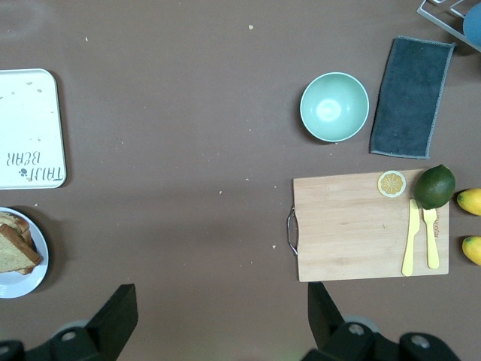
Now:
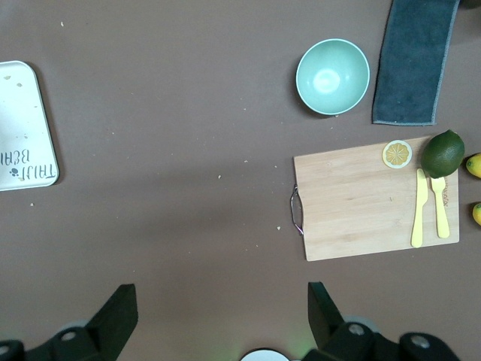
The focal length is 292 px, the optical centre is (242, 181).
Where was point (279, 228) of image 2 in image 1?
[274, 247]
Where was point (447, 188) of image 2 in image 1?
[438, 220]
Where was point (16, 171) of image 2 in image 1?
[25, 171]
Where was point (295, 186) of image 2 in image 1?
[293, 207]
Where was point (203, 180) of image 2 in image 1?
[204, 195]
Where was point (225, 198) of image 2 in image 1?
[224, 214]
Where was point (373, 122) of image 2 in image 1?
[370, 152]
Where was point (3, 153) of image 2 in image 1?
[15, 154]
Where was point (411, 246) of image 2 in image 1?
[401, 274]
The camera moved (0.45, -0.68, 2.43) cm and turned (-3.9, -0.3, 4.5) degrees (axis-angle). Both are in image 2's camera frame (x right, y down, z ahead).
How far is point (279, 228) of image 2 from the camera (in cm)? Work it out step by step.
In image 1: (274, 247)
Lens distortion: small
With the camera's turn undone = (274, 247) rotated by (3.9, 0.3, -4.5) degrees = (279, 224)
Shift in y = 224 − 228 = -4 px, too small to triangulate
Depth by eye ≈ 64.8 cm
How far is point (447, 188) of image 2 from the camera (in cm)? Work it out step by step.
In image 1: (438, 220)
Lens distortion: small
With the camera's turn undone = (438, 220) rotated by (3.9, 0.3, -4.5) degrees = (441, 185)
Shift in x = 441 − 447 = -6 px, too small to triangulate
Depth by eye ≈ 59.9 cm
